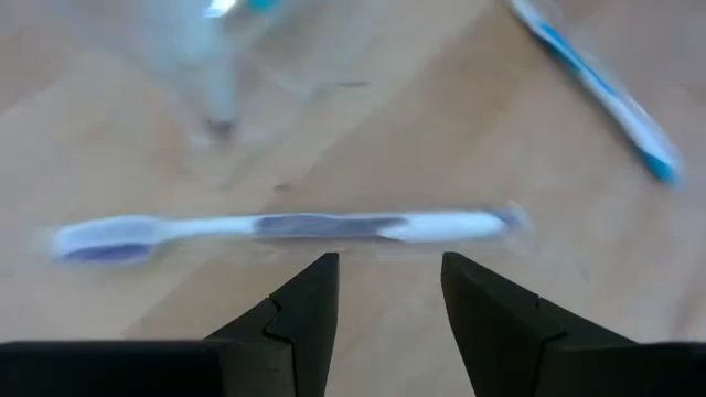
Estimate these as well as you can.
Checking: how far is the blue toothbrush at pixel (658,152) from my camera right now, in centimetres? Tell me briefly. Estimated at 20.4cm.
The white toothbrush at pixel (121,238), left of the hand or right of it? Tell me briefly. It's left for the white toothbrush at pixel (121,238).
by how far is the blue toothbrush at pixel (658,152) above or below the gripper axis in the wrist cam image
Answer in centimetres. Tell me briefly. A correction of 1.2cm up.
